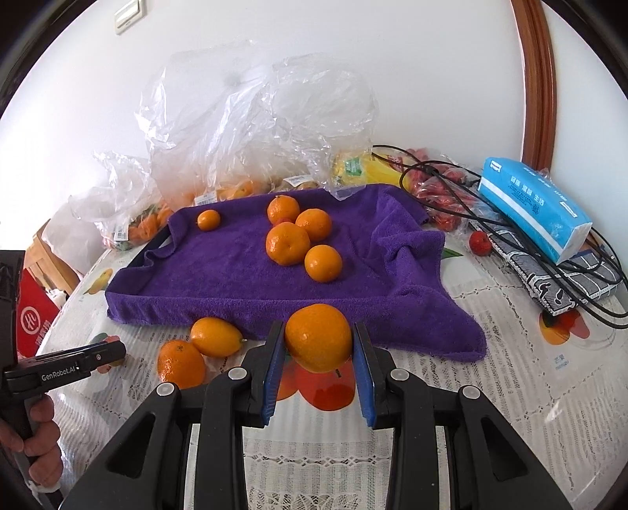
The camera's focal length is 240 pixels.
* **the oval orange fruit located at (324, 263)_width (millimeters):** 34
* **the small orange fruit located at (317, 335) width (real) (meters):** 0.03
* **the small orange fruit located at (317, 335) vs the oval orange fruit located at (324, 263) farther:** oval orange fruit
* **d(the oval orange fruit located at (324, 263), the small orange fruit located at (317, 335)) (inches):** 4
